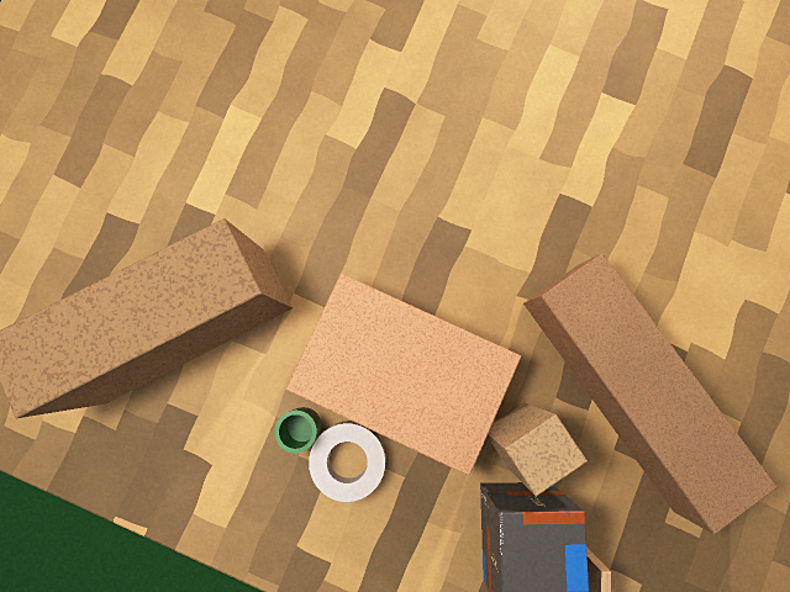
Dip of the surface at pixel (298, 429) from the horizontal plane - 0 deg
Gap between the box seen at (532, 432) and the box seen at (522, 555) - 0.01 m
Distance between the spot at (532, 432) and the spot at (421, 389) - 0.08 m
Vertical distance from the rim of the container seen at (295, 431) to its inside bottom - 0.03 m
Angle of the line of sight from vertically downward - 6 deg
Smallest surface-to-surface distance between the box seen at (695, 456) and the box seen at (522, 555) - 0.07 m
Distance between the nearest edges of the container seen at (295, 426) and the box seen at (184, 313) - 0.08 m
